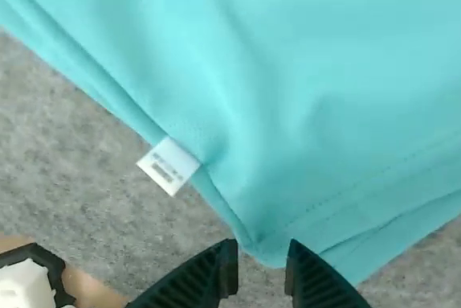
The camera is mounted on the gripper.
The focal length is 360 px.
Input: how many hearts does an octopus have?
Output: An octopus has three hearts.
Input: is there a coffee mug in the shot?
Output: No, no mug in view.
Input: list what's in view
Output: turquoise fabric, white tag, grey surface, black gripper fingers, black-and-white object in the corner
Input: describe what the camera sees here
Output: A turquoise piece of fabric with a small white tag on its edge lies on a grey speckled surface, with two black gripper fingers at the bottom and a black-and-white object in the lower left corner.
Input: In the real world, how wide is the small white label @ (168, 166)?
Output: 1.7 cm
